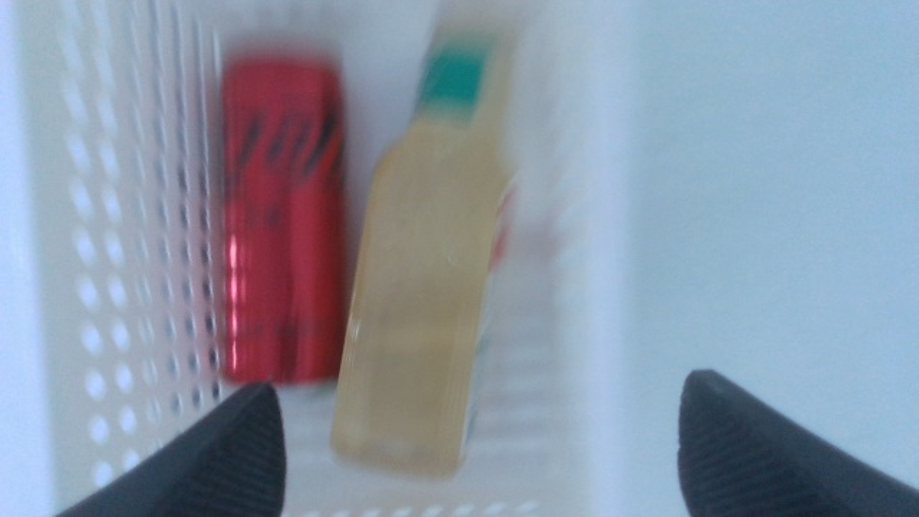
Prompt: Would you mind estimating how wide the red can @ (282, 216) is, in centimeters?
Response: roughly 4.6 centimeters

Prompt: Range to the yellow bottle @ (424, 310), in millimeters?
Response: roughly 231 millimeters

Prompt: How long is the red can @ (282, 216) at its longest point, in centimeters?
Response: roughly 12.8 centimeters

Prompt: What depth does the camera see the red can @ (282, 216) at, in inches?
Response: roughly 9.9 inches

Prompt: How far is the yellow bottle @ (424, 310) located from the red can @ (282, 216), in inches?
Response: roughly 2.7 inches

